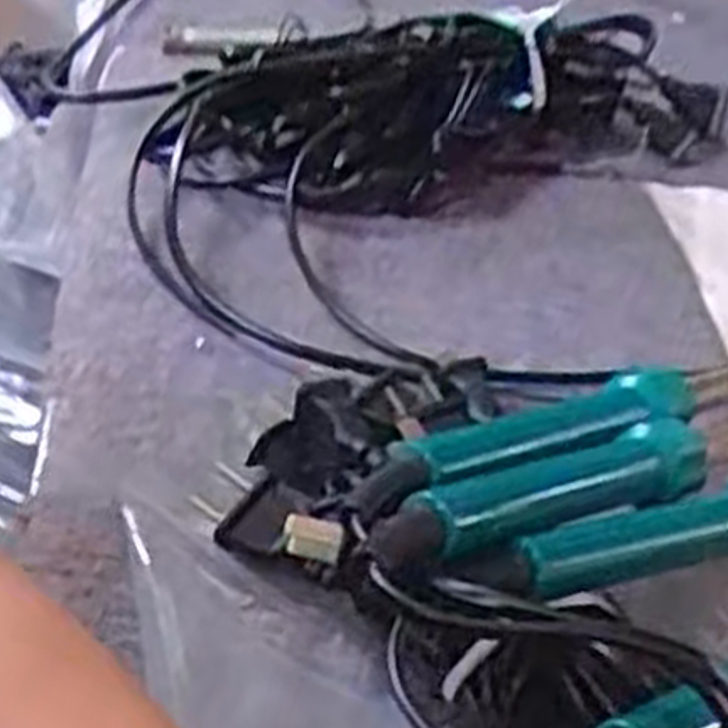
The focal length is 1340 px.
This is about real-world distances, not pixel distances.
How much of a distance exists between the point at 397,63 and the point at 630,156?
112 millimetres

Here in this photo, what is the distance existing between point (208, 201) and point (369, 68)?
87 millimetres

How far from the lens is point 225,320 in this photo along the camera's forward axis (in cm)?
47.9

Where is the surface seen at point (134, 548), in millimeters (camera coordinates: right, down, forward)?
(-64, 51, 369)

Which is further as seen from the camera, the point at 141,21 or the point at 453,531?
the point at 141,21

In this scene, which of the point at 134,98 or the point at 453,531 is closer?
the point at 453,531

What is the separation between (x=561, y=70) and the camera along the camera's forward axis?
0.57 metres

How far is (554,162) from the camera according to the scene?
22.95 inches

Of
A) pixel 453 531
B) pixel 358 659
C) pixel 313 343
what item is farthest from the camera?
pixel 313 343

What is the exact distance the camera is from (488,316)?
1.646ft

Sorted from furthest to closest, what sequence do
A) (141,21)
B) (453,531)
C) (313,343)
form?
(141,21) → (313,343) → (453,531)

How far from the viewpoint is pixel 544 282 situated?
521 mm

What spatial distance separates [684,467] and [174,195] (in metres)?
0.23

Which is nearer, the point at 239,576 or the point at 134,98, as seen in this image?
the point at 239,576

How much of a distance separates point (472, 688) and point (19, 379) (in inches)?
17.64

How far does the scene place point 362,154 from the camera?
54.3 centimetres

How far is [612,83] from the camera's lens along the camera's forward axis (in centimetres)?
58.4

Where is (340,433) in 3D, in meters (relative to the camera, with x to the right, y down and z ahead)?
(-0.007, 0.020, 0.385)

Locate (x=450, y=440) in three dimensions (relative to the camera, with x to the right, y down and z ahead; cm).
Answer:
(2.2, 2.0, 34.9)

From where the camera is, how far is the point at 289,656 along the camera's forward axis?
13.88 inches

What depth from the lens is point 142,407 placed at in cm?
43.8

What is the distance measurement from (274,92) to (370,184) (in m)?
0.06

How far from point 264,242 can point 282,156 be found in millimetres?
46
